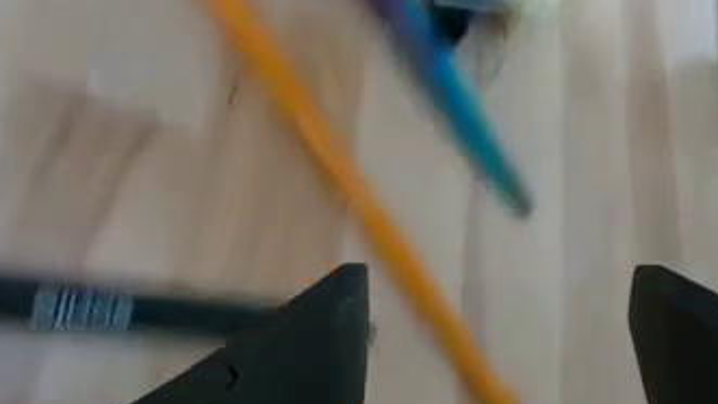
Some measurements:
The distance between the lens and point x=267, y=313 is 185 mm.
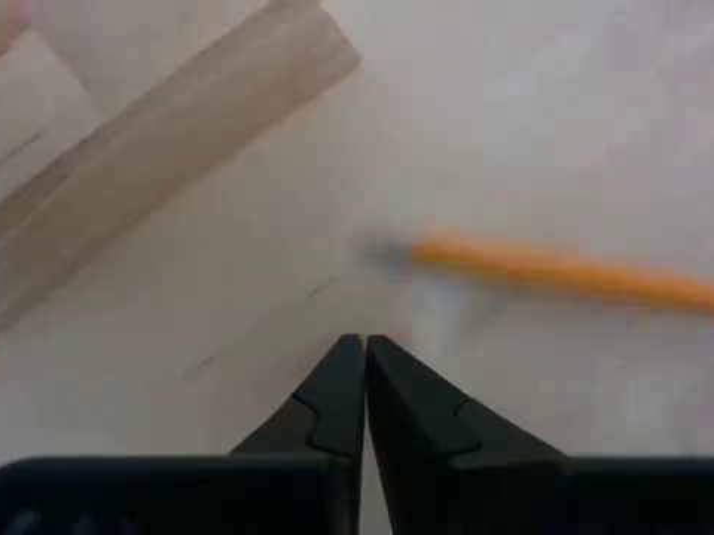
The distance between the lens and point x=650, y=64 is 125 mm.
